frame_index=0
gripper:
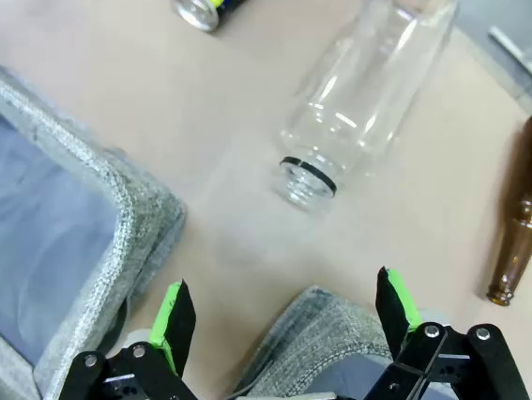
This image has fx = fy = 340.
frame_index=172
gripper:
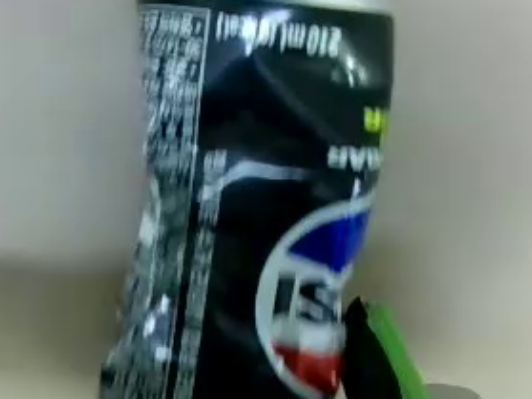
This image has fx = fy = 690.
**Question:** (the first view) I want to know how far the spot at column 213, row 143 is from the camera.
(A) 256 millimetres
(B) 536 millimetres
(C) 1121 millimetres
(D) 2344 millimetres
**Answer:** (A) 256 millimetres

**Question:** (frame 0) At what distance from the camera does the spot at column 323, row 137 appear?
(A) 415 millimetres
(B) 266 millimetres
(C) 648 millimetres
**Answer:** (B) 266 millimetres

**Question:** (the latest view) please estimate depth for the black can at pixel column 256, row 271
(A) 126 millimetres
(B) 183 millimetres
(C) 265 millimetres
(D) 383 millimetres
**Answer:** (A) 126 millimetres

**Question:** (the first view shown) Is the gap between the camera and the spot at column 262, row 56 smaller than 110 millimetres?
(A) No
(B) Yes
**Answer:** (A) No

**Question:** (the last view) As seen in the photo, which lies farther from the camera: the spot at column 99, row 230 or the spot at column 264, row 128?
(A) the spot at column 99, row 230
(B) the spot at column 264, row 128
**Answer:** (A) the spot at column 99, row 230

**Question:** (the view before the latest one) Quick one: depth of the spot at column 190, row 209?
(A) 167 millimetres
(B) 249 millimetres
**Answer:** (B) 249 millimetres

